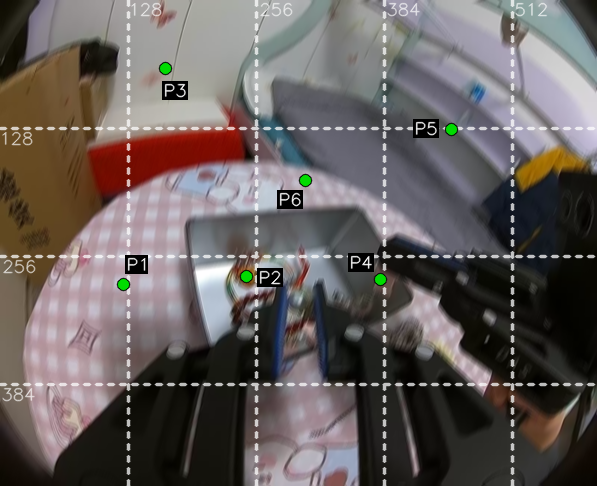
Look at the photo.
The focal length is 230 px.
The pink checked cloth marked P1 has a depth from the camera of 142 millimetres.
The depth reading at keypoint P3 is 785 millimetres.
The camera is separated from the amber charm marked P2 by 181 millimetres.
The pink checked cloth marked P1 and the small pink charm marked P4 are 191 millimetres apart.
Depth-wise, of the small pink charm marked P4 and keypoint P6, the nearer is the small pink charm marked P4.
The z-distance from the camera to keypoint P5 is 1233 millimetres.
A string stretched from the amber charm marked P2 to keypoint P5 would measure 1683 millimetres.
